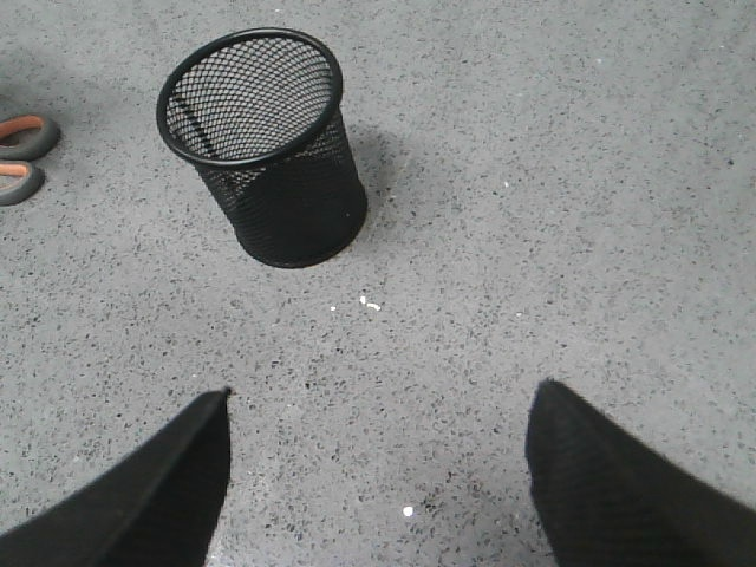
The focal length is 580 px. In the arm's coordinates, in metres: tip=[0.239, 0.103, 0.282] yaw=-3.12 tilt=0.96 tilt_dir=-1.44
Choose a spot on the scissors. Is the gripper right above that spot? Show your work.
Scissors: pixel (38, 142)
Going straight down, the gripper lands at: (445, 552)
Error right in the picture ≈ -0.257 m
Error up in the picture ≈ 0.268 m
Picture right, in the arm's axes = (cos(yaw), sin(yaw)) = (cos(-3.12), sin(-3.12)) = (-1.000, -0.022)
Picture up, in the arm's axes = (-sin(yaw), cos(yaw)) = (0.022, -1.000)
Move = error right × picture right + error up × picture up = -0.257 × (-1.000, -0.022) + 0.268 × (0.022, -1.000) = (0.263, -0.262) m
New position = tip + move = (0.239, 0.103) + (0.263, -0.262) = (0.502, -0.159) m
Distance to move = √(0.263² + (-0.262)²) = 0.371 m
Lined up (within 0.02 m)? 0.371 ≥ 0.02, so no
